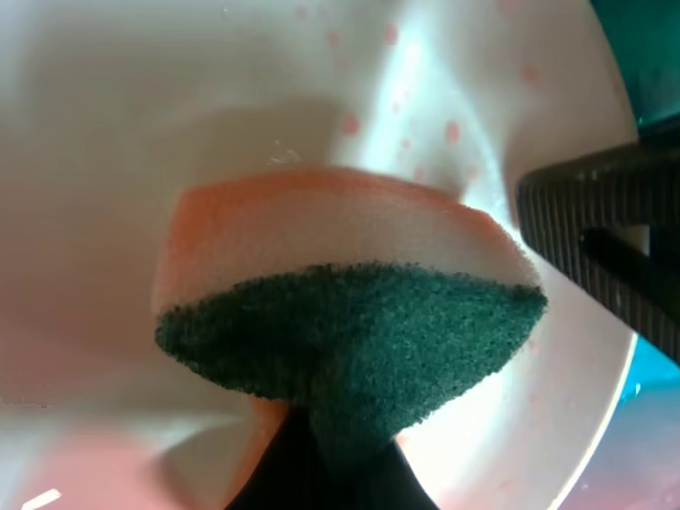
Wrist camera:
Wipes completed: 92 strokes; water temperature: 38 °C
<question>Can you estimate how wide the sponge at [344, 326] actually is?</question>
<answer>5.5 centimetres.</answer>
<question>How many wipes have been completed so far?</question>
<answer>So far, 92 strokes have been completed.</answer>
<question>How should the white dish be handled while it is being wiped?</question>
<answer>Hold it steady by the rim and wipe with gentle pressure so it doesn't slip.</answer>
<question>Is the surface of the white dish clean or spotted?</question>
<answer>Spotted with red marks</answer>
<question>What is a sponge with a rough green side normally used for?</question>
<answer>Scrubbing dishes</answer>
